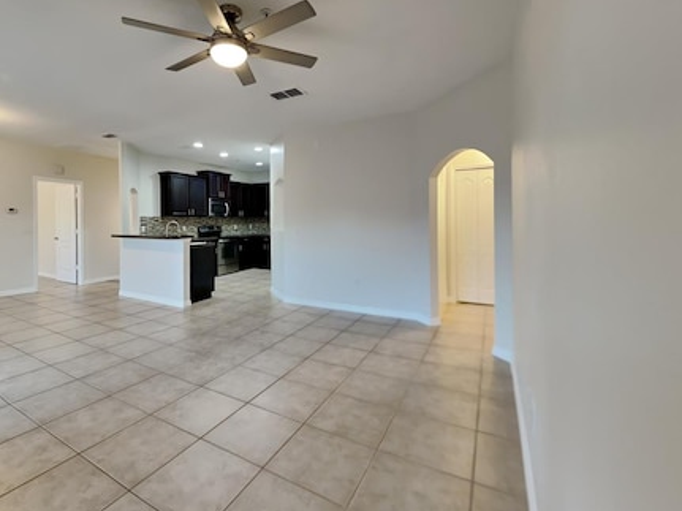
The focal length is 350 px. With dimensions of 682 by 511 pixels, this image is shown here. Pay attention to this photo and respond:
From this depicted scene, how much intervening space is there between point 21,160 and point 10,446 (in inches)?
226

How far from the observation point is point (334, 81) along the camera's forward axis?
344cm

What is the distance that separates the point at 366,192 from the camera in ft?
15.7

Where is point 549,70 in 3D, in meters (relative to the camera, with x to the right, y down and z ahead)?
(0.71, -0.66, 1.38)

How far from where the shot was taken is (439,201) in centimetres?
506

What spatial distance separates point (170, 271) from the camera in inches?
198

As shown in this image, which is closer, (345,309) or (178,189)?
(345,309)

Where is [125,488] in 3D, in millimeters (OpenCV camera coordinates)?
(-1058, 1133, 1580)

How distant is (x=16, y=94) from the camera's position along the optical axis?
316 centimetres

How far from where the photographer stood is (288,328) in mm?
4195

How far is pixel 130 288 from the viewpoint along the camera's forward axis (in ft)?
17.6

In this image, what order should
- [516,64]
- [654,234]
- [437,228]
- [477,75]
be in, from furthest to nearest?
[437,228] > [477,75] > [516,64] > [654,234]

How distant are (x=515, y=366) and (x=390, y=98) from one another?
2.87 metres

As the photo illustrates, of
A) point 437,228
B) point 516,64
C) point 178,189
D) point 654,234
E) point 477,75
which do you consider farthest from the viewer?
point 178,189

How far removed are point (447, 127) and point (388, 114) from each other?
0.83 m

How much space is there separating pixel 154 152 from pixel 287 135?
322 cm

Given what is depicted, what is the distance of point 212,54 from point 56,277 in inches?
292

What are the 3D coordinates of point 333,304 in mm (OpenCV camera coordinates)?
(-183, 691, 5112)

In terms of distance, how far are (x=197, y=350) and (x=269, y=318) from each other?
1315mm

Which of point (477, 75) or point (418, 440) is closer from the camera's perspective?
point (418, 440)

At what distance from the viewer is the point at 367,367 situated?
10.4 ft

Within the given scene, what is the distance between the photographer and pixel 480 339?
161 inches

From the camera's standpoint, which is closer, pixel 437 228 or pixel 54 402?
pixel 54 402
